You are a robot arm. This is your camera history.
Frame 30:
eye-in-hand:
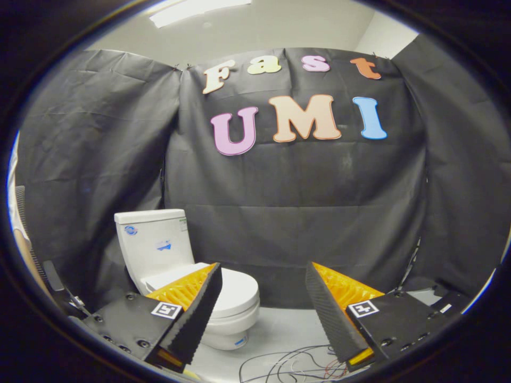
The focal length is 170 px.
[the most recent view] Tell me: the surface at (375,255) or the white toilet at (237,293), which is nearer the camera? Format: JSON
{"value": "white toilet at (237,293)"}

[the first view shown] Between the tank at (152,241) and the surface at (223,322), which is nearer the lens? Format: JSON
{"value": "surface at (223,322)"}

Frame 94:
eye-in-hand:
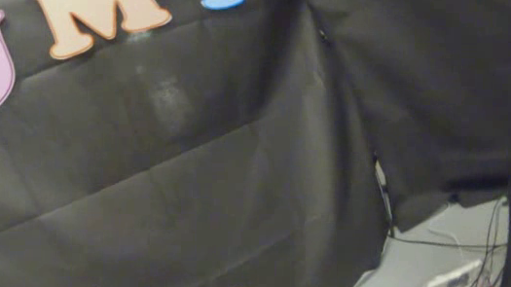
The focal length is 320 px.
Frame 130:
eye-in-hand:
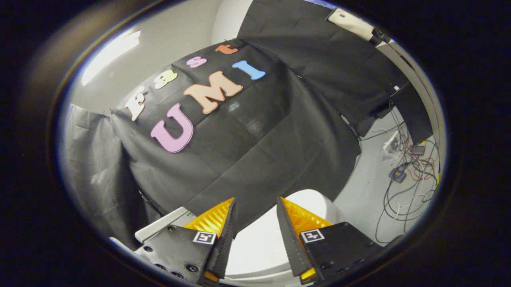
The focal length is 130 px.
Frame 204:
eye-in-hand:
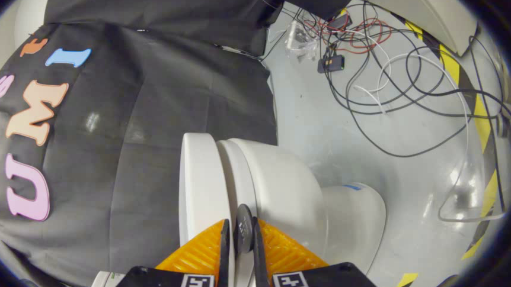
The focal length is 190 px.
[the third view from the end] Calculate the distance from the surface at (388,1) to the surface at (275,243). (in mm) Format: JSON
{"value_mm": 954}

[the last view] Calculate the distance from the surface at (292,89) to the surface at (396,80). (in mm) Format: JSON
{"value_mm": 467}

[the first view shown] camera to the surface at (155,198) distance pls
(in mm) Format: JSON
{"value_mm": 929}

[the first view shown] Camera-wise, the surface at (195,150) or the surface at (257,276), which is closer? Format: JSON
{"value": "surface at (257,276)"}

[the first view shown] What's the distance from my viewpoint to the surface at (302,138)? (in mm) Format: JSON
{"value_mm": 788}

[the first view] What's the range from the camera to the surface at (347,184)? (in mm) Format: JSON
{"value_mm": 750}

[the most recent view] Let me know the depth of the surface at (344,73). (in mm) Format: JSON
{"value_mm": 488}

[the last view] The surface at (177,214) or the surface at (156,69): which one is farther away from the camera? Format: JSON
{"value": "surface at (156,69)"}

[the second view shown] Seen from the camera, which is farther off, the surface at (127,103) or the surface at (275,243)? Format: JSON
{"value": "surface at (275,243)"}

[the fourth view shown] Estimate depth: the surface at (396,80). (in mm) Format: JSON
{"value_mm": 329}

